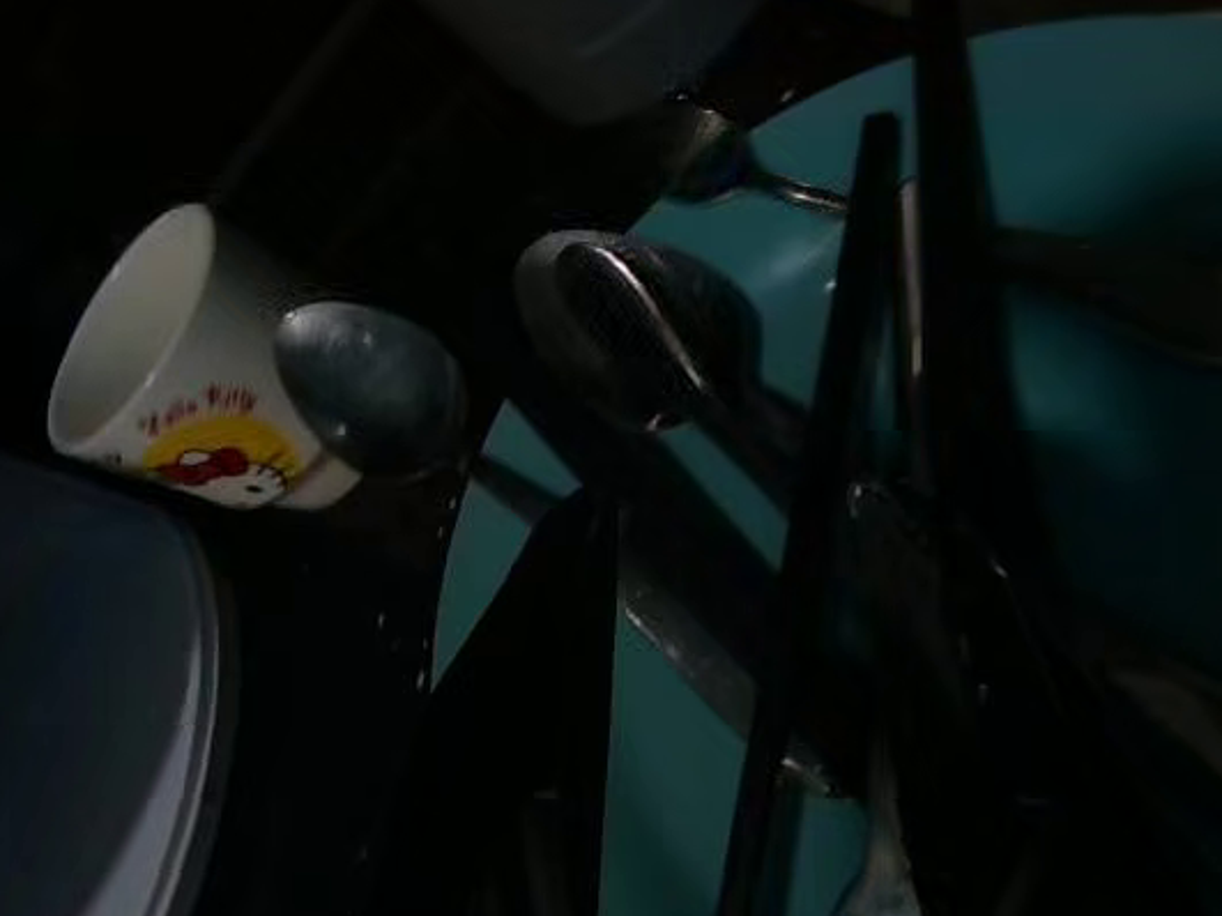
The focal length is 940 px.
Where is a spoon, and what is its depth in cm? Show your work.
Location: (650, 334)
Opposite edges: (630, 427), (707, 267)
Apparent span = sqrt((707 - 630)^2 + (427 - 267)^2) = 178 px
Real span: about 4.2 cm
Depth = focal length * real span / apparent span = 940 * 4.2 / 178 = 22.2 cm
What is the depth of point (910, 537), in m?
0.091
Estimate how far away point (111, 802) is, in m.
0.280
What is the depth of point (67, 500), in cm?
32.3
